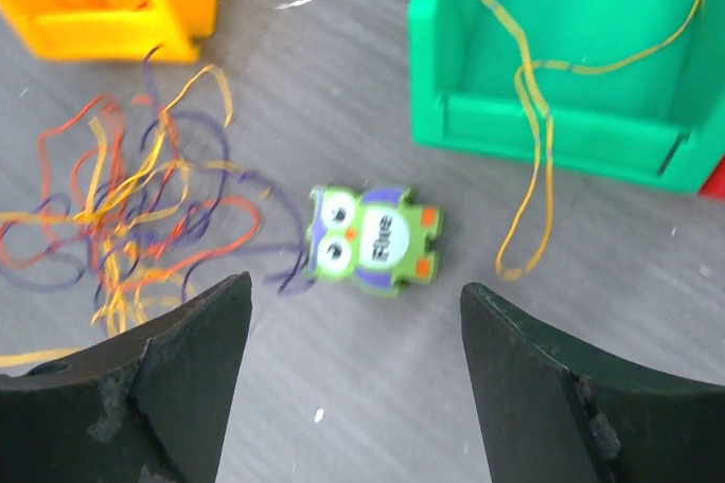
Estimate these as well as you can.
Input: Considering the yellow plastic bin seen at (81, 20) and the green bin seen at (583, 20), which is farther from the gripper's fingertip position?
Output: The yellow plastic bin.
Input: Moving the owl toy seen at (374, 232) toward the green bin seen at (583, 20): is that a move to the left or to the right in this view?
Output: Right.
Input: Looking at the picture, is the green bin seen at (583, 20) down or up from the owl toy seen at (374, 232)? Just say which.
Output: Up.
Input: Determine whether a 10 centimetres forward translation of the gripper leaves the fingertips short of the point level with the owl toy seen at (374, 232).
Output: No.
